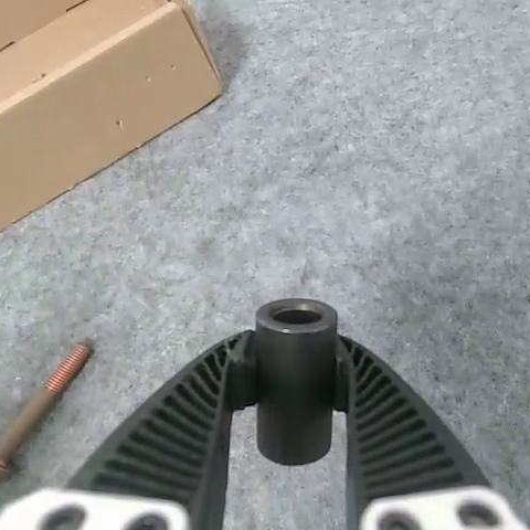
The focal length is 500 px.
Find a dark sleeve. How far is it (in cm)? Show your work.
Position in the image: (295, 381)
Endpoints: (295, 298), (295, 464)
Apparent size = 464 − 298 = 166 px
Physical size ≈ 4.2 cm
Distance from the camera = focal length × physical size / apparent size = 500 × 4.2 / 166 = 12.7 cm
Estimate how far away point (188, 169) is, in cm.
31.3
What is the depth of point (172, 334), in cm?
26.3
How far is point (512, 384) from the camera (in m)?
0.218
